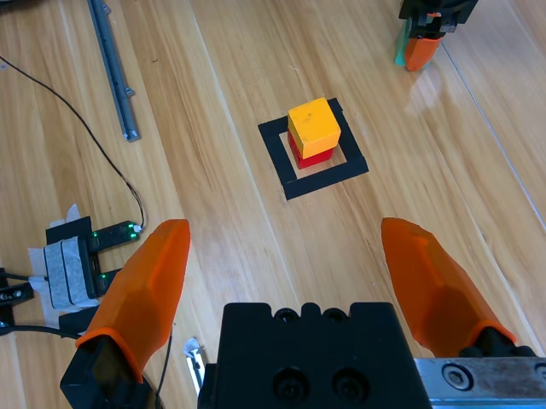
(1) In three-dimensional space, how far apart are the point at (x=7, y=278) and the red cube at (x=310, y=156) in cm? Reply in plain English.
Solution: In the real scene, the point at (x=7, y=278) and the red cube at (x=310, y=156) are separated by 37.8 cm, point to point.
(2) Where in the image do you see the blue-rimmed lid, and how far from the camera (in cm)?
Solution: I can't see the blue-rimmed lid here.
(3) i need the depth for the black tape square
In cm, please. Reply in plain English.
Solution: As far as I can tell, the black tape square is 40.2 cm from the camera.
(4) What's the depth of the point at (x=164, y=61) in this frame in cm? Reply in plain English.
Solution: The range from the camera to the point at (x=164, y=61) is 43.7 cm.
